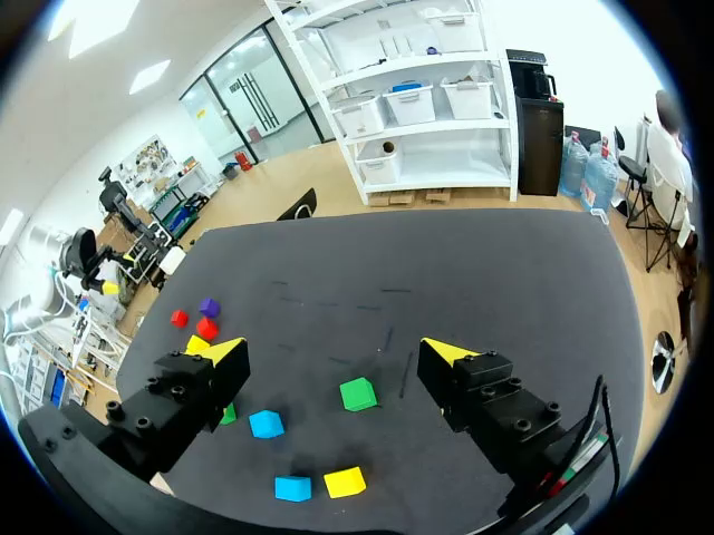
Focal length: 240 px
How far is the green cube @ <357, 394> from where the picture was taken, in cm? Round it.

22 cm

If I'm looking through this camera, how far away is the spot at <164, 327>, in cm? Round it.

49 cm

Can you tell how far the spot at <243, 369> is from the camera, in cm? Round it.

10 cm

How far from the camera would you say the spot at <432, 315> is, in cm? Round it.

28 cm

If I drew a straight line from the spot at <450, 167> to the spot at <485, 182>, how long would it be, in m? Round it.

0.31 m

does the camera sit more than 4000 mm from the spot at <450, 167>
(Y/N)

N

